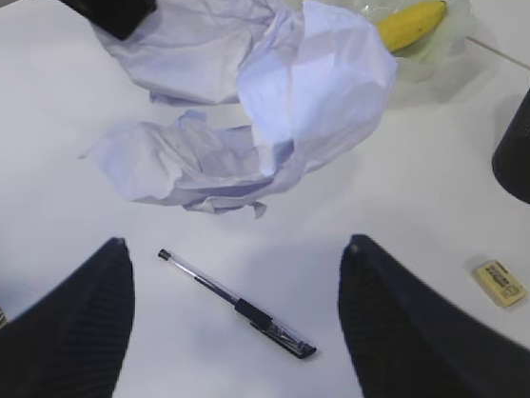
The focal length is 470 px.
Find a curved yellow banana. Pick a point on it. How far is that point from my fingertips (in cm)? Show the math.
Where the fingertips would meet: at (232, 249), depth ≈ 12.1 cm
Curved yellow banana: at (402, 29), depth ≈ 54.1 cm
Forward = object depth - fingertip depth = 54.1 - 12.1 = 42.0 cm
Right of the fingertips ≈ 19.1 cm
Down from the fingertips ≈ -16.6 cm
Total distance = √(forward² + right² + down²) = √(42.0² + 19.1² + (-16.6)²) = 49.0 cm
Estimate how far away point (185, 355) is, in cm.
35.8
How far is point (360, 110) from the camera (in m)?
0.181
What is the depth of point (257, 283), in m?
0.391
